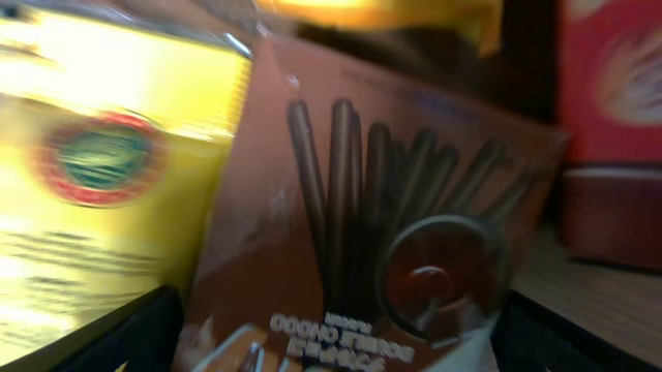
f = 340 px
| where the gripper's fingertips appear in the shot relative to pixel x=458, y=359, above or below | above |
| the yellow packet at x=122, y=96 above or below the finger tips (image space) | above |
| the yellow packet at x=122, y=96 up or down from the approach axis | up |
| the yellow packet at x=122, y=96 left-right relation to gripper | left |
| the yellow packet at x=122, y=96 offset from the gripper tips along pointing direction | 16 mm |
